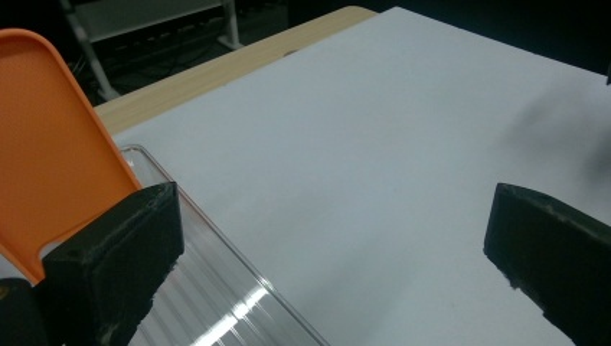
**Estimate depth: the orange lid at pixel column 51, row 137.
A. 0.039 meters B. 0.176 meters C. 0.083 meters D. 0.018 meters**
B. 0.176 meters

**Compared with the spot at column 456, row 286, is the spot at column 562, row 80 farther from the camera?
A. No B. Yes**
B. Yes

**The spot at column 538, row 183 is how far from the camera?
A. 0.299 meters B. 0.621 meters**
A. 0.299 meters

**is the spot at column 167, row 160 closer than 0.7 meters to the camera
A. Yes B. No**
A. Yes

